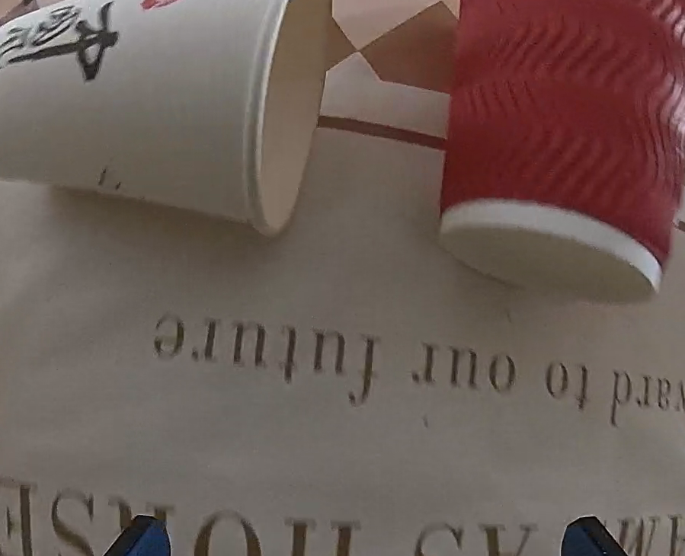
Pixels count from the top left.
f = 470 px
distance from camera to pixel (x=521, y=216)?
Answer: 95 mm
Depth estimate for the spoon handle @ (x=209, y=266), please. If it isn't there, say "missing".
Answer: missing
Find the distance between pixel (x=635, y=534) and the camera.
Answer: 134 mm
